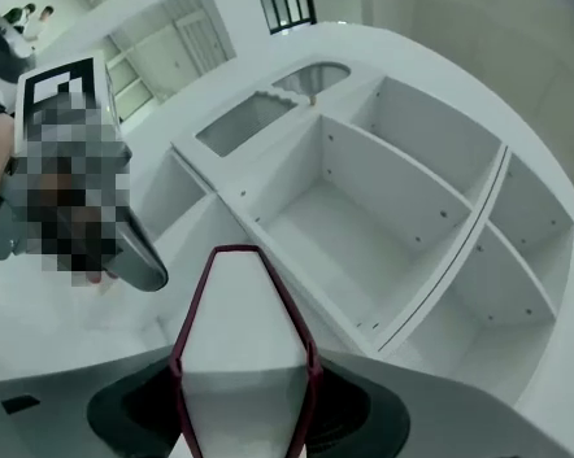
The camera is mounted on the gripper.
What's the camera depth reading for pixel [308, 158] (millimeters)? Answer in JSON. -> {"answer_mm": 547}
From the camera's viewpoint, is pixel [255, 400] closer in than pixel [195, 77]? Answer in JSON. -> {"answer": true}
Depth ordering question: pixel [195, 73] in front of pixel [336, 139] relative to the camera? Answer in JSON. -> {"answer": false}
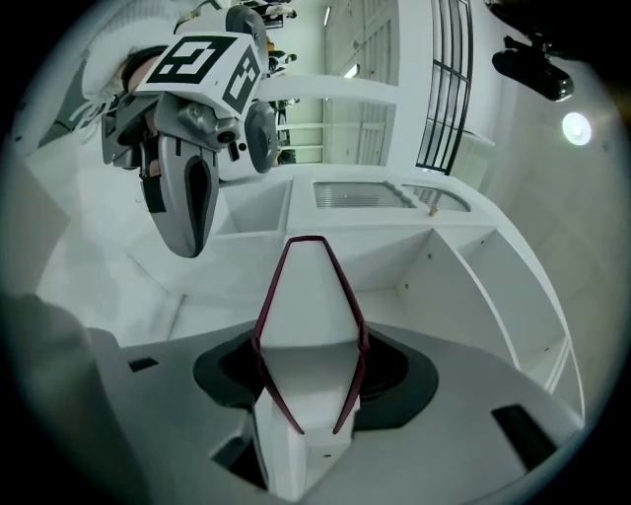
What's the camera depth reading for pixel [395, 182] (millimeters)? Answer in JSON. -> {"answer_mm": 430}
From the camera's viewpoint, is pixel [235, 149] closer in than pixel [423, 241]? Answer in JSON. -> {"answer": false}
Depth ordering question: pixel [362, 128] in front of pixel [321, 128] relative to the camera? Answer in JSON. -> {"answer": true}
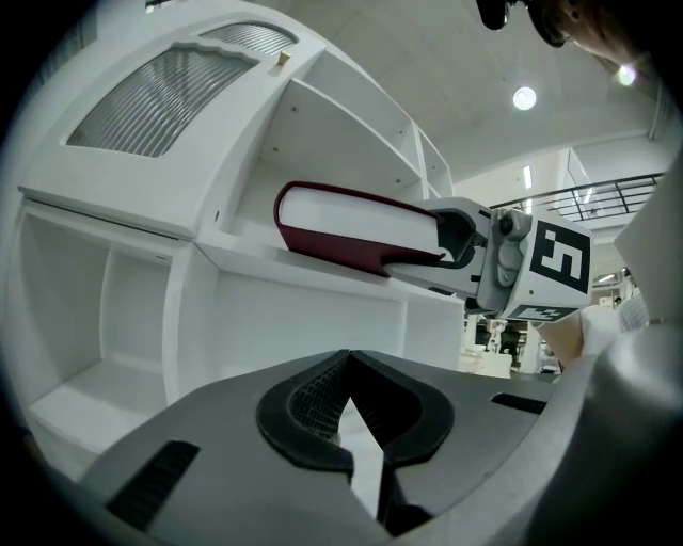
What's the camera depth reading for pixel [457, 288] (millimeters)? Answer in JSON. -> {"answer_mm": 130}
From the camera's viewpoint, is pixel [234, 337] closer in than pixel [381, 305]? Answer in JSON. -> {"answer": true}
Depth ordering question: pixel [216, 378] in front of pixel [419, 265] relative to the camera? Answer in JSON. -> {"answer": false}
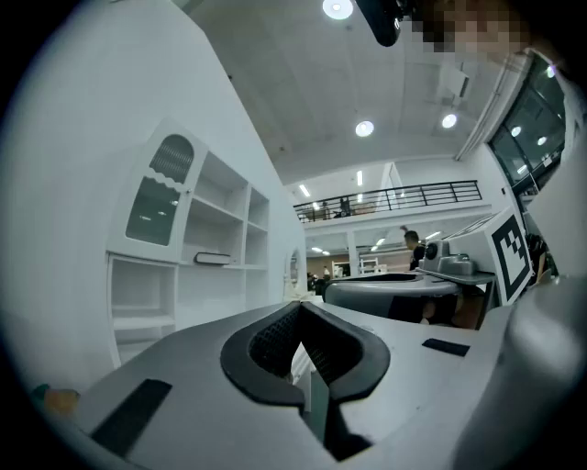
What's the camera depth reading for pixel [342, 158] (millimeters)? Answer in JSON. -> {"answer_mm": 4055}
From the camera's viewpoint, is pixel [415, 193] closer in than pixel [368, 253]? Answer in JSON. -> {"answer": true}
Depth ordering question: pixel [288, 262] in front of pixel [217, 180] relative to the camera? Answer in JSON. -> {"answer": false}
